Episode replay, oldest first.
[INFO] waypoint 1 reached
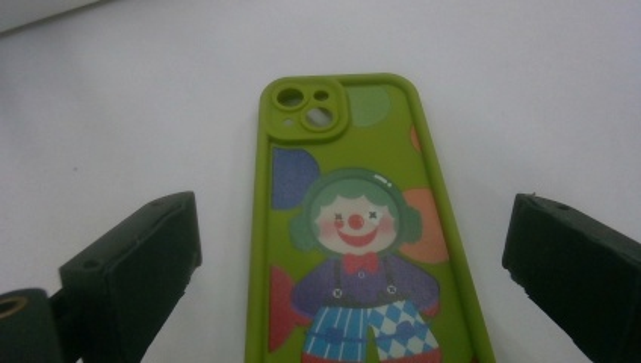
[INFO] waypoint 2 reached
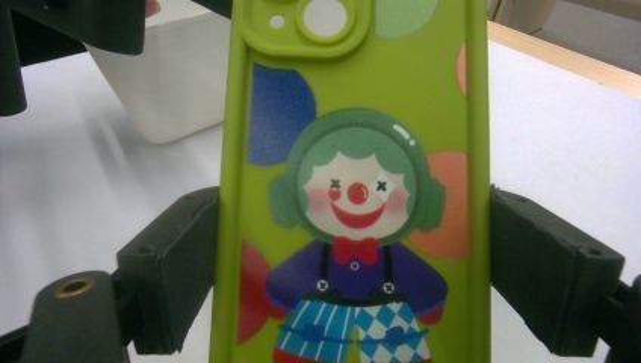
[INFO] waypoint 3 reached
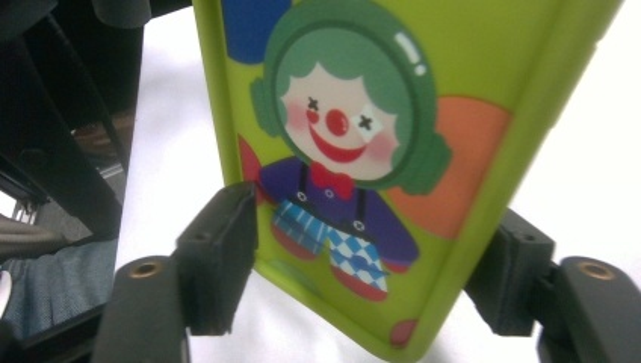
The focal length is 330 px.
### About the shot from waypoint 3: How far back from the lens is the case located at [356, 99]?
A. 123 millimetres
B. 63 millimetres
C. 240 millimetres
B

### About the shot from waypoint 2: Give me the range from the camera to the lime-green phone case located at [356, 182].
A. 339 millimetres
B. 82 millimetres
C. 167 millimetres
B

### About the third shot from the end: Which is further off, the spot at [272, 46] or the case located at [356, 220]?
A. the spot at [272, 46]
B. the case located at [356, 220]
A

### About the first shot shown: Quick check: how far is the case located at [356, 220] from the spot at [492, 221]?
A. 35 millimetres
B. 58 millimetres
B

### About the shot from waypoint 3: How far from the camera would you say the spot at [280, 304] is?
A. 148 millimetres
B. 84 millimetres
A

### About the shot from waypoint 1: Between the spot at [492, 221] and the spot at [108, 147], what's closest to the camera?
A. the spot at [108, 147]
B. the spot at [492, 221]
B

